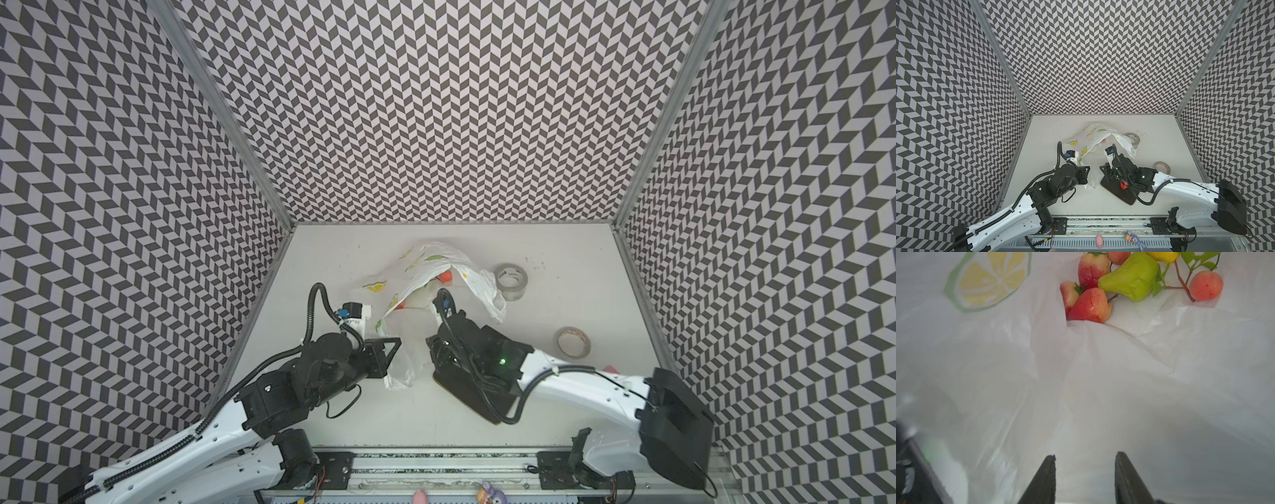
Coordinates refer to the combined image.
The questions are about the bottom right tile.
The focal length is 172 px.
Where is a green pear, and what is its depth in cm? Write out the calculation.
Position in the image: (1132, 276)
Opposite edges: (1120, 265), (1145, 297)
Apparent size = √((1145 − 1120)² + (297 − 265)²) = 41 px
True size ≈ 5.8 cm
Distance from the camera = focal length × true size / apparent size = 172 × 5.8 / 41 = 24.3 cm
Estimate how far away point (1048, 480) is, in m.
0.074
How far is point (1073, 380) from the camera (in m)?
0.268
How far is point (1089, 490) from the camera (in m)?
0.205
